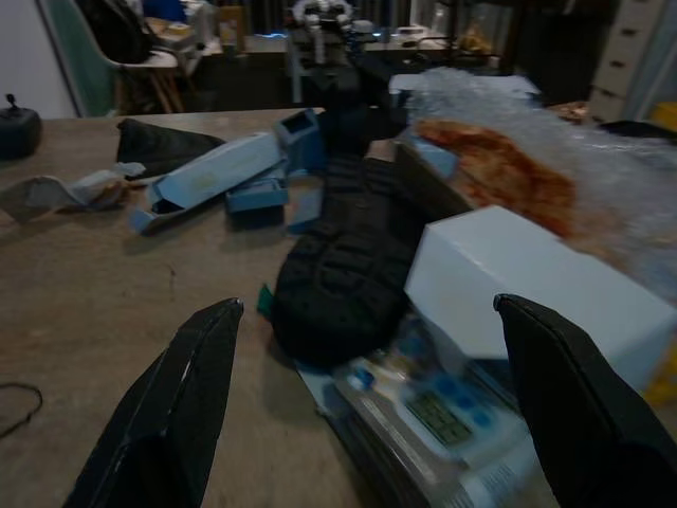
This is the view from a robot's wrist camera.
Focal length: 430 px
> In terms of distance from the camera, does the spot at pixel (x=392, y=425) exceed the spot at pixel (x=24, y=268)? True or false?
False
> By what amount is the spot at pixel (x=460, y=77) deeper than the printed label seen at (x=428, y=406)?
11.9 inches
> Taking depth into account, what's the distance between the spot at pixel (x=24, y=268) and the spot at pixel (x=460, y=77)?
17.8 inches
> What is the Euclidean distance between the printed label seen at (x=428, y=406) and the spot at pixel (x=243, y=389)?
3.6 inches
